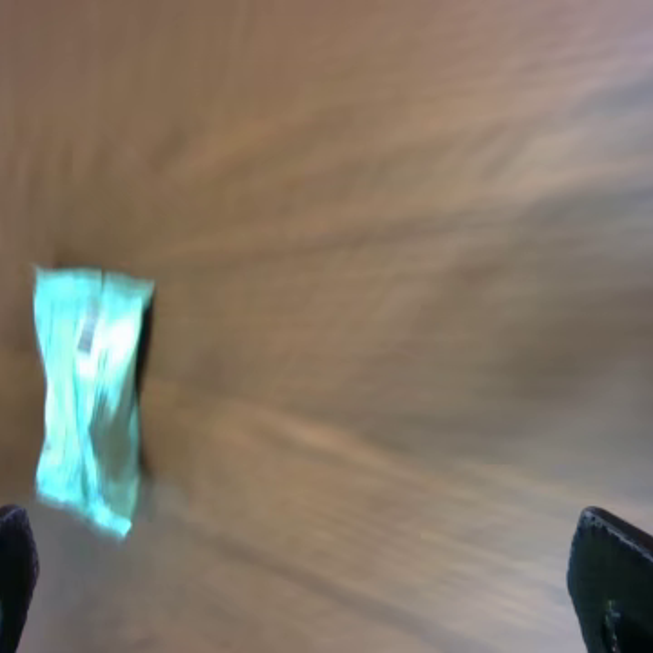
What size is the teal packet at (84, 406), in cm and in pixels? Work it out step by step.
Actual size: about 14.2 cm
Opposite edges: (77, 513), (95, 270)
Apparent size = sqrt((95 - 77)^2 + (513 - 270)^2) = 244 px
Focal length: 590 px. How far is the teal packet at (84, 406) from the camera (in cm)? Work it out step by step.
Distance from the camera = focal length * actual size / apparent size = 590 * 14.2 / 244 = 34.3 cm
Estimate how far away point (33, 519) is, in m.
0.407
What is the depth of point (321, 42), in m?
0.224
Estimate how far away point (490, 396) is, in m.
0.208
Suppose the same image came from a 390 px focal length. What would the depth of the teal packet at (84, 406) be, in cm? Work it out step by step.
Distance from the camera = focal length * actual size / apparent size = 390 * 14.2 / 244 = 22.7 cm
